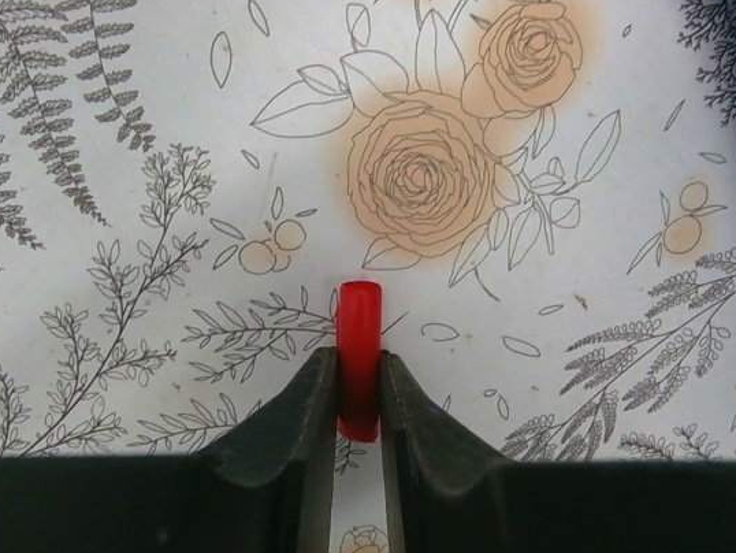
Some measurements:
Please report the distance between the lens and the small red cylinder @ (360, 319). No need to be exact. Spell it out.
fourteen centimetres

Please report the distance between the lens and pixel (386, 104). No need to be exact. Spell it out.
fourteen centimetres

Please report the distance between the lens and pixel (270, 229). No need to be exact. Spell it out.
fourteen centimetres

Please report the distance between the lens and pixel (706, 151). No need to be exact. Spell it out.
fifteen centimetres

